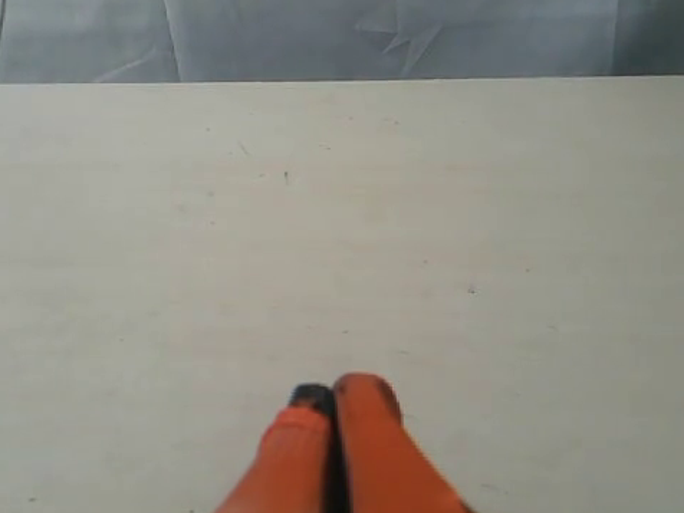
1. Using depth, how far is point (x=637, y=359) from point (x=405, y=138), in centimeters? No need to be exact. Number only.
26
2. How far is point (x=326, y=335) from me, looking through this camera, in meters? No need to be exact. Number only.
0.38
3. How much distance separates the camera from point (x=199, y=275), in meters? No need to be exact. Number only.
0.43
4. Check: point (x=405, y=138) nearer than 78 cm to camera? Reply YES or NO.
YES
